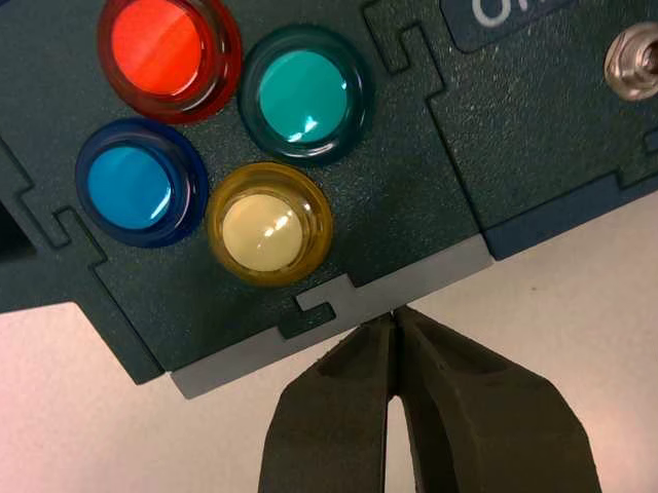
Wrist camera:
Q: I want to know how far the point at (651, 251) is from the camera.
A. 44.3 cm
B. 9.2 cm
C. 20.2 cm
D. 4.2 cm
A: C
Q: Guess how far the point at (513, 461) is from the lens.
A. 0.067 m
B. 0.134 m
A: A
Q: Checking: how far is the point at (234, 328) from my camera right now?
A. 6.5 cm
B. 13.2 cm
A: B
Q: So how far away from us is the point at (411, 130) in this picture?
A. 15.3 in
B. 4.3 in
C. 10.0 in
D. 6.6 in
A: B
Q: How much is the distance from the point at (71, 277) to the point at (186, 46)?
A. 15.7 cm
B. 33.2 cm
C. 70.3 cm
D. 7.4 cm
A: D
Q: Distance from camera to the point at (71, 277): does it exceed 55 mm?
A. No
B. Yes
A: B
